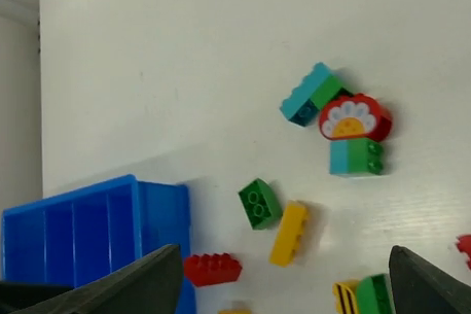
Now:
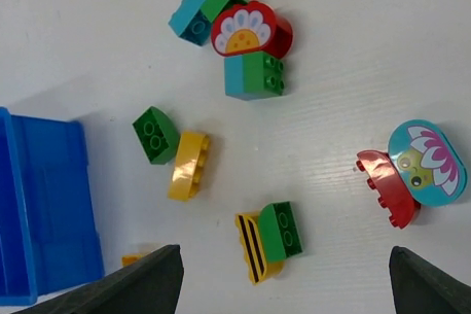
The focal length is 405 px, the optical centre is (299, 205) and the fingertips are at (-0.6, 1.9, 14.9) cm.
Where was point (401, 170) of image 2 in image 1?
out of view
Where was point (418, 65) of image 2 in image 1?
out of view
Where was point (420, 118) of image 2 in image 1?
out of view
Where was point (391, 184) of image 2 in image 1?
out of view
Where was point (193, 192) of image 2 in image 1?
[291, 258]
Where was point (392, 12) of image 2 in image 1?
out of view
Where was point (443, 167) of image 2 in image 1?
out of view
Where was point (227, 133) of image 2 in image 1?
[326, 206]
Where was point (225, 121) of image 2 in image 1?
[324, 195]
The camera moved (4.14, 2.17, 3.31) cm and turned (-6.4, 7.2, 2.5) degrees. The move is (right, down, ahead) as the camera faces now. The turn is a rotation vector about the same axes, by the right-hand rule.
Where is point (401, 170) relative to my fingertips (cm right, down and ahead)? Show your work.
Match in image 1: out of view, so can't triangulate
Estimated depth ≈ 28.2 cm
Right of the camera = (x - centre x) × depth / focal length = (401 - 299) × 28.2 / 405 = 7.1 cm
Down from the camera = (y - centre y) × depth / focal length = (170 - 205) × 28.2 / 405 = -2.4 cm
Offset = (right, down, depth) - fingertips = (7.1, -2.4, 28.2) - (-0.6, 1.9, 14.9) = (7.7, -4.3, 13.3) cm
If I closed now, would that point be between the fingertips? no
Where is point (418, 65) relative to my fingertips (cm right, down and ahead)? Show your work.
Match in image 1: out of view, so can't triangulate
Estimated depth ≈ 30.2 cm
Right of the camera = (x - centre x) × depth / focal length = (418 - 299) × 30.2 / 405 = 8.9 cm
Down from the camera = (y - centre y) × depth / focal length = (65 - 205) × 30.2 / 405 = -10.4 cm
Offset = (right, down, depth) - fingertips = (8.9, -10.4, 30.2) - (-0.6, 1.9, 14.9) = (9.5, -12.3, 15.3) cm
If I closed now, would that point be between the fingertips? no
